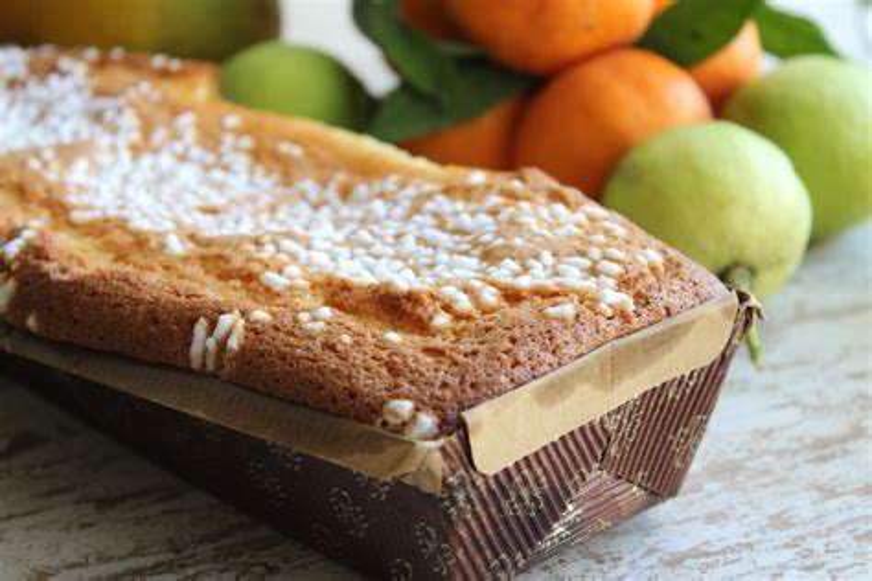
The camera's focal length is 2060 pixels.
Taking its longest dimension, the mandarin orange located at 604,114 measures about 6 cm.
